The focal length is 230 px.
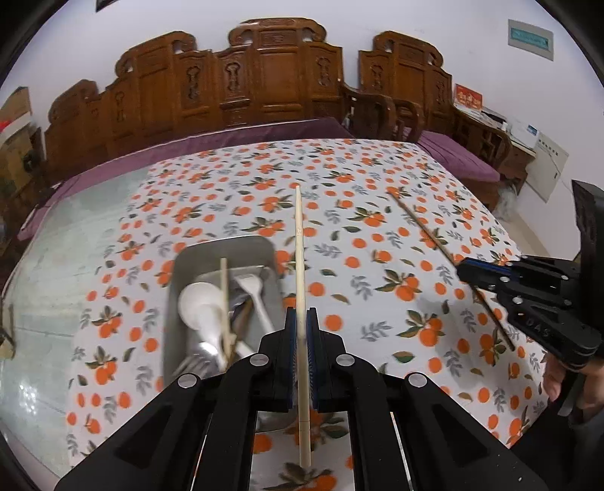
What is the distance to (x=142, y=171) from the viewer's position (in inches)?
20.88

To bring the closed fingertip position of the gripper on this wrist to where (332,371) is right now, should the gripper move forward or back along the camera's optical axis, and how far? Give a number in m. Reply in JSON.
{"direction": "back", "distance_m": 0.056}

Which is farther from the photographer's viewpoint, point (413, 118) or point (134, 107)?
point (134, 107)

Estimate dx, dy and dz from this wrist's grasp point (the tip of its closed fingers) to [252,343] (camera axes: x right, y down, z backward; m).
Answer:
(-0.052, 0.058, -0.105)

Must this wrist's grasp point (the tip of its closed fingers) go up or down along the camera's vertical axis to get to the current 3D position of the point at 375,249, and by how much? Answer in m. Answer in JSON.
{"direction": "up", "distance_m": 0.045}

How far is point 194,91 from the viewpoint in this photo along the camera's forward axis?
91.2cm

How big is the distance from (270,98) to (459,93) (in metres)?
1.316

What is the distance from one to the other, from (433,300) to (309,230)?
0.211 meters

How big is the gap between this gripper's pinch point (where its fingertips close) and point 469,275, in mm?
148

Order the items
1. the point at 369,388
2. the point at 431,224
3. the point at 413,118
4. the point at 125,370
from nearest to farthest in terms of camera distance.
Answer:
the point at 369,388
the point at 125,370
the point at 431,224
the point at 413,118

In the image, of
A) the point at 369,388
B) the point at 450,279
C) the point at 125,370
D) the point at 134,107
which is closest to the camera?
the point at 369,388

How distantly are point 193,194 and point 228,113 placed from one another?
0.881m

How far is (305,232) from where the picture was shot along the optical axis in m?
0.352

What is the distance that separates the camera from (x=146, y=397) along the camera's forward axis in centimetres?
18.1

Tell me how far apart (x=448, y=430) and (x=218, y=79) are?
1397 millimetres

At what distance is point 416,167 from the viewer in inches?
21.09

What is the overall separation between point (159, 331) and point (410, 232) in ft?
1.316

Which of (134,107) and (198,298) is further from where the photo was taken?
(134,107)

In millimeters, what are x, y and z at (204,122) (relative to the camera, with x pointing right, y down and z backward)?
(-522, -725, -1018)

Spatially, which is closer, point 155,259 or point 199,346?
point 199,346

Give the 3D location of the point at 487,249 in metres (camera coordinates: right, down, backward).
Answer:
(0.356, -0.015, -0.340)

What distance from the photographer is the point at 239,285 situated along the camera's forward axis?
0.281 meters

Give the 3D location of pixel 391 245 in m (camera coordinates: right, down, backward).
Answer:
(0.138, -0.018, -0.339)

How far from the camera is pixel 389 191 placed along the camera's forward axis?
44.1cm

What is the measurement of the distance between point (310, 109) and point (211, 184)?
36.57 inches

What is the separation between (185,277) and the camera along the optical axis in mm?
263

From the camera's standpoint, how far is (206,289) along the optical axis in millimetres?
249
